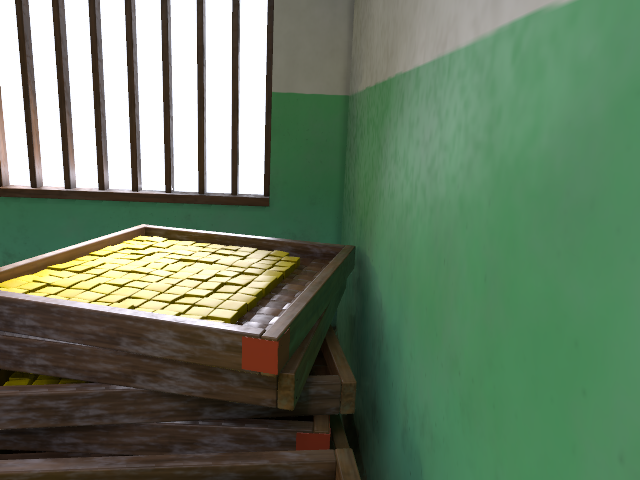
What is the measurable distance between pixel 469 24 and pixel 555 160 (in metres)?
0.325

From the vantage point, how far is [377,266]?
4.439ft

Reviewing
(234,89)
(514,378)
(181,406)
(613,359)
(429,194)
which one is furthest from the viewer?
(234,89)

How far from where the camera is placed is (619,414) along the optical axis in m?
0.353

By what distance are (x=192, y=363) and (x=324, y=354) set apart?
0.432 meters

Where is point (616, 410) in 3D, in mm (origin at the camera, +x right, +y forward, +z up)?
(208, 356, -119)

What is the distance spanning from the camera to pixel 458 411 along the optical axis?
2.237 feet

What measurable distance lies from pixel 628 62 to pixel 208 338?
813mm

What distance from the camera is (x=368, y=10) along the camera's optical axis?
169.3 cm

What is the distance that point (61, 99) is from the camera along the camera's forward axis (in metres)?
2.180

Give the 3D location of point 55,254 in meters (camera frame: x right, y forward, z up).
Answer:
(-0.742, 1.428, -0.041)

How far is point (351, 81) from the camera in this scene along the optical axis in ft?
7.034

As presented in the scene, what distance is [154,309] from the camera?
3.698 ft

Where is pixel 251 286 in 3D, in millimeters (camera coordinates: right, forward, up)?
(-176, 1311, -120)

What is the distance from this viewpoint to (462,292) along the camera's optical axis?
0.682 m

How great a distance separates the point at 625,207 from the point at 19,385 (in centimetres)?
112.3

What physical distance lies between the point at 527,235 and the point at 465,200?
0.620ft

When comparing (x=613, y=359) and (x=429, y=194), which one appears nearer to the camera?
(x=613, y=359)

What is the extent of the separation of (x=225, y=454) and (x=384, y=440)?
1.390 ft

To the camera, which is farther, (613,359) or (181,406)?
(181,406)

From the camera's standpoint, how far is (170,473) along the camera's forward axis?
2.878ft

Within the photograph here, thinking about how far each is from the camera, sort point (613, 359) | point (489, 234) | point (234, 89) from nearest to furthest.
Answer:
point (613, 359), point (489, 234), point (234, 89)

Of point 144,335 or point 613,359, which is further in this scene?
point 144,335
